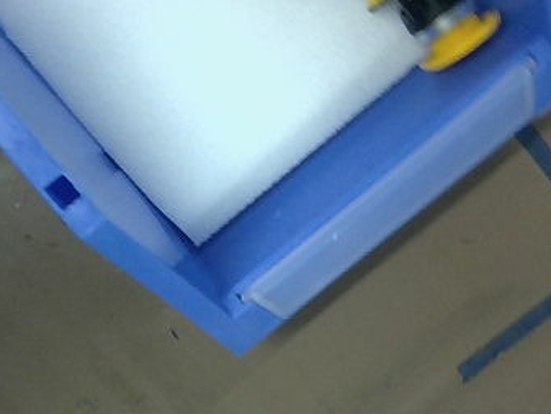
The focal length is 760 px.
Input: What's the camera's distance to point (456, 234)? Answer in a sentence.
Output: It's roughly 405mm from the lens.
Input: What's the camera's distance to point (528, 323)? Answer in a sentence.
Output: It's roughly 415mm from the lens.
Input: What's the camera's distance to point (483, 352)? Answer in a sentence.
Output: It's roughly 414mm from the lens.
